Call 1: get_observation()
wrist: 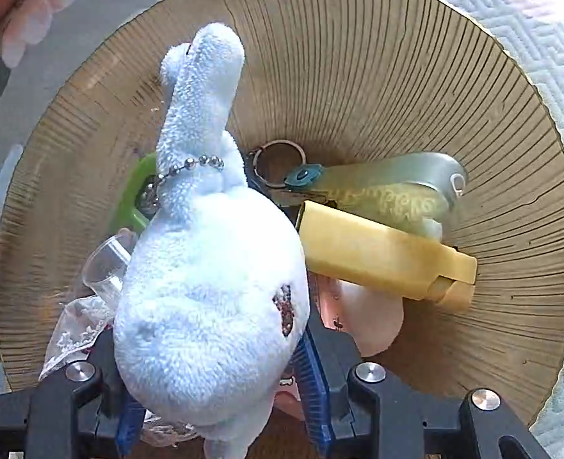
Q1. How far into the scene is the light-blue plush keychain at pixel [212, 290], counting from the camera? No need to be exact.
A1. roughly 0.08 meters

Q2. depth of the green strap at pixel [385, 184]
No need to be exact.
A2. roughly 0.14 meters

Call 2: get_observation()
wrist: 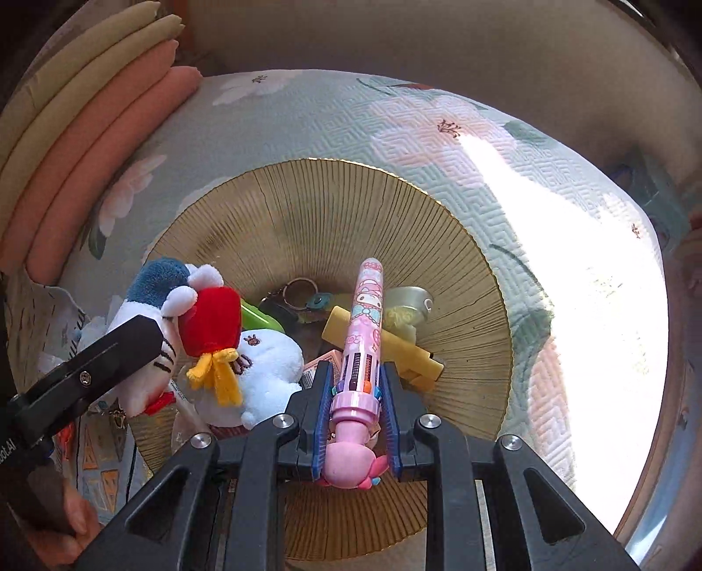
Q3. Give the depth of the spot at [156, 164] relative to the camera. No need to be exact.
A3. roughly 0.31 meters

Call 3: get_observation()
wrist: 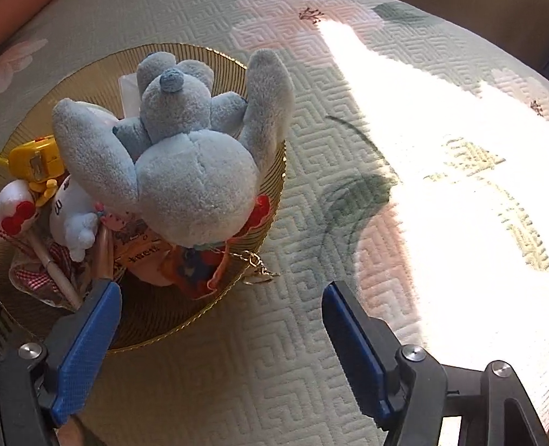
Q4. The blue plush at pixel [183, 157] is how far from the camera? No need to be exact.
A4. roughly 0.16 meters

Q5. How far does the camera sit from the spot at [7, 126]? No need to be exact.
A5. roughly 0.33 meters

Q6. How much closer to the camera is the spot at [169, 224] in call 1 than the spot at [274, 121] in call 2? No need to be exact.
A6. 0.22 meters

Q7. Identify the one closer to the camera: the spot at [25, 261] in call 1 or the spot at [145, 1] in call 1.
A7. the spot at [25, 261] in call 1

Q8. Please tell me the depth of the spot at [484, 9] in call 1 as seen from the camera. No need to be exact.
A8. roughly 0.20 meters

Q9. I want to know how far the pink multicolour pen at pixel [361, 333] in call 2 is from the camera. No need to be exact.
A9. roughly 0.14 meters

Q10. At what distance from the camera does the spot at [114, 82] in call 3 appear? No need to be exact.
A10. roughly 0.28 meters

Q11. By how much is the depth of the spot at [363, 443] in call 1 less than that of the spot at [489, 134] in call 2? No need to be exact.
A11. 0.20 meters

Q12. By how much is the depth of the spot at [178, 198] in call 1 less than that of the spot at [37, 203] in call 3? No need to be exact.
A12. 0.12 meters

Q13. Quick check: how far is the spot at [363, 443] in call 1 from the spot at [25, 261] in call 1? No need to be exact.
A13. roughly 0.20 meters

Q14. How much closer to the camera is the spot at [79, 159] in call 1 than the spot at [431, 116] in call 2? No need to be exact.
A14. 0.08 meters

